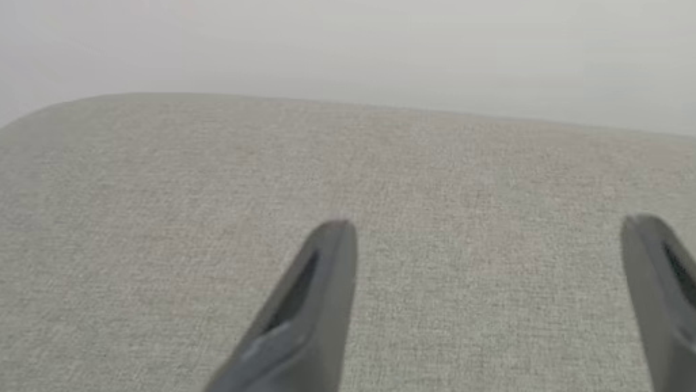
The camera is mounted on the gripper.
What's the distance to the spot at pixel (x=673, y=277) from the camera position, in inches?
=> 3.3 in.
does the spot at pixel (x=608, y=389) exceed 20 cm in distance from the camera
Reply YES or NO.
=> YES.
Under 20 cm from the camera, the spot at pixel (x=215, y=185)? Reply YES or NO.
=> NO.
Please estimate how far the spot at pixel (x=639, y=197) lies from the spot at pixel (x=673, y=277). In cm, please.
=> 30.1 cm.
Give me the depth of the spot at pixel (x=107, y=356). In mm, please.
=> 295 mm.
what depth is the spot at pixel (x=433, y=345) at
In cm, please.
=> 28.1 cm.
